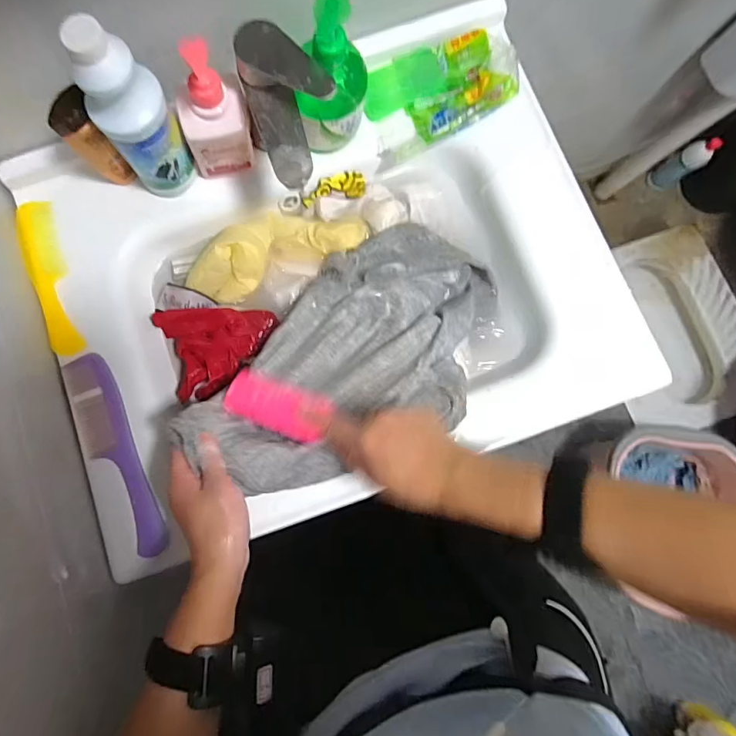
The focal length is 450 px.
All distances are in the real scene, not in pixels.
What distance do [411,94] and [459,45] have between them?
76 millimetres

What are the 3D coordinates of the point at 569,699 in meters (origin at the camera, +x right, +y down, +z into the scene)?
(0.141, 0.239, 0.366)

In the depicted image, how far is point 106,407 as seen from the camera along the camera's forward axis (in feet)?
1.442

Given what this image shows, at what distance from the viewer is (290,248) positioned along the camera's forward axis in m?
0.521

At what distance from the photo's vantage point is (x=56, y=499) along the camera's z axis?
0.381 m

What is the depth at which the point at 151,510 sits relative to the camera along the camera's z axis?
438 mm

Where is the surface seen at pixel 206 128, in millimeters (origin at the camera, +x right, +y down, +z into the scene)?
(-154, -228, 394)

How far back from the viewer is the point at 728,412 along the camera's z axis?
1413 millimetres

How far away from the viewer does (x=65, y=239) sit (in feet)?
1.469

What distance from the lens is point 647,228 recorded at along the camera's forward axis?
4.690 feet

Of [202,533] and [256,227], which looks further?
[256,227]

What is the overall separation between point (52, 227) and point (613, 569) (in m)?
0.583

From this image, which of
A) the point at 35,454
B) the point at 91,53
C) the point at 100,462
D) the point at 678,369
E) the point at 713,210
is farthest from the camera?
the point at 678,369

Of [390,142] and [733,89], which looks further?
[733,89]

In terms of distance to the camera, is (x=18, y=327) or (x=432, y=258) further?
(x=432, y=258)

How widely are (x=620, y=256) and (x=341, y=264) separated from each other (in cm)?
122.5

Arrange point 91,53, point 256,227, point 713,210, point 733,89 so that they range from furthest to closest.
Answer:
point 713,210 > point 733,89 > point 256,227 > point 91,53

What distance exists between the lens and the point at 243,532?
360mm

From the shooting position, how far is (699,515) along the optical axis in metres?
0.279

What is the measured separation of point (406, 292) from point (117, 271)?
0.323m

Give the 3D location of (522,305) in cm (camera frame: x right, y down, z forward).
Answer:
(16.7, -7.2, 53.1)

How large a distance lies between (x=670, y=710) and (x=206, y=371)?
135.7 cm
